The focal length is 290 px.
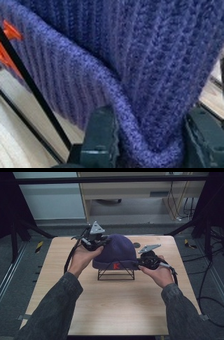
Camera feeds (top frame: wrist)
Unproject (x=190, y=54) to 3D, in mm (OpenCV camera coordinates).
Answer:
(19, -7, 67)

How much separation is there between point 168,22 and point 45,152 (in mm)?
191

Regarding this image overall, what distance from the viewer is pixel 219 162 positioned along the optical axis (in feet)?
0.226

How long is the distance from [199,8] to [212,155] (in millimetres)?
35

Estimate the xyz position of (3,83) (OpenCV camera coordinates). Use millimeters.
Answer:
(-101, 0, 272)

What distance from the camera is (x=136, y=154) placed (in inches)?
3.18

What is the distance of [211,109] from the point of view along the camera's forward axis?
0.250m

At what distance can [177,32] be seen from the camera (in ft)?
0.217

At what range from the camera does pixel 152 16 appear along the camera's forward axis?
0.068m

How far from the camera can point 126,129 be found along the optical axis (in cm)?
8.4

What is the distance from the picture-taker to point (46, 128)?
0.798ft

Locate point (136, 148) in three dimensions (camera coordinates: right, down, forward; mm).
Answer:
(7, 19, 81)

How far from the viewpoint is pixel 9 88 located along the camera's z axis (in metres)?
0.268

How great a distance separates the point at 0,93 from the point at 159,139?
21.5 cm

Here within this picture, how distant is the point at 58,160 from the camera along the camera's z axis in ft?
0.732
